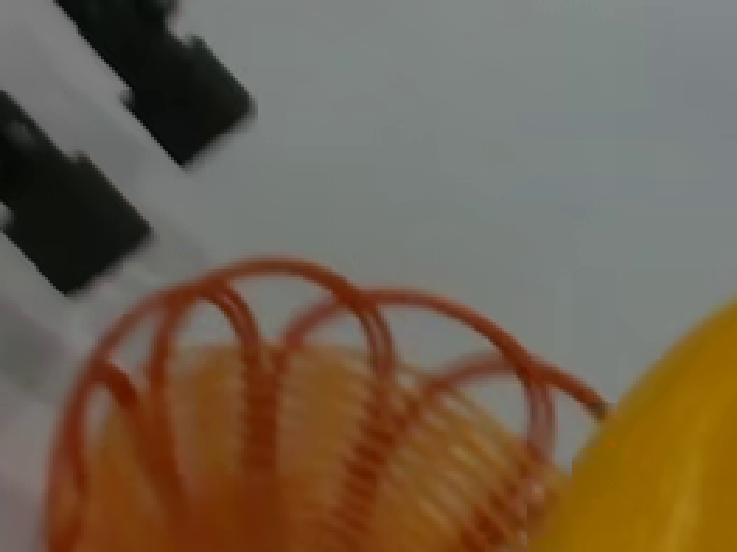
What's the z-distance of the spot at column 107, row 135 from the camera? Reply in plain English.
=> The depth of the spot at column 107, row 135 is 37cm.
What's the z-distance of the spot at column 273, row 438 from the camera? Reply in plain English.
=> The depth of the spot at column 273, row 438 is 31cm.
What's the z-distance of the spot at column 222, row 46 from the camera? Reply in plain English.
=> The depth of the spot at column 222, row 46 is 41cm.
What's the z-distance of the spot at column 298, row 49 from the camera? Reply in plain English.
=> The depth of the spot at column 298, row 49 is 42cm.
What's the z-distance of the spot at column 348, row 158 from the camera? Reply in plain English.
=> The depth of the spot at column 348, row 158 is 40cm.
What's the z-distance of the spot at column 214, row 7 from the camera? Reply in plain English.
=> The depth of the spot at column 214, row 7 is 42cm.
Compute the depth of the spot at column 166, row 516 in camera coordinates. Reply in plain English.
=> In camera coordinates, the spot at column 166, row 516 has a depth of 30cm.
